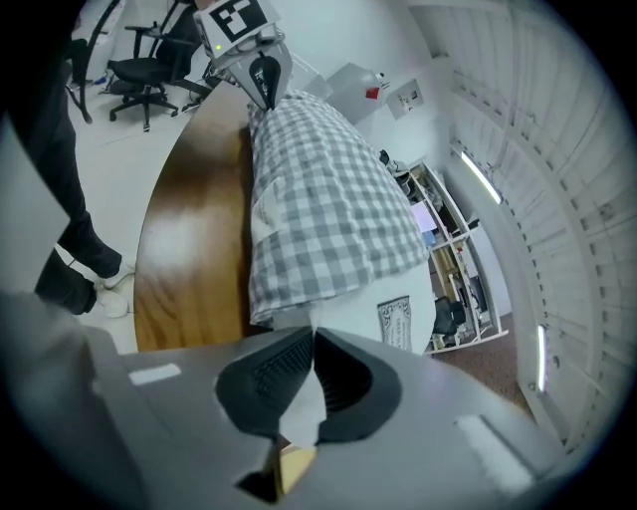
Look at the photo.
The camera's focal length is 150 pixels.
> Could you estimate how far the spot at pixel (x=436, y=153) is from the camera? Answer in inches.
89.2
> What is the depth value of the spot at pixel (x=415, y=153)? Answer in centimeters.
227.5
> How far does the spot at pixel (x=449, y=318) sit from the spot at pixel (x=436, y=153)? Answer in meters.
3.002
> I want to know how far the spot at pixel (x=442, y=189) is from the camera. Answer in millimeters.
2302
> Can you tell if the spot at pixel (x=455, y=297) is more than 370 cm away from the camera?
No
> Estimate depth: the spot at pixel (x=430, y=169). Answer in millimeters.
2403
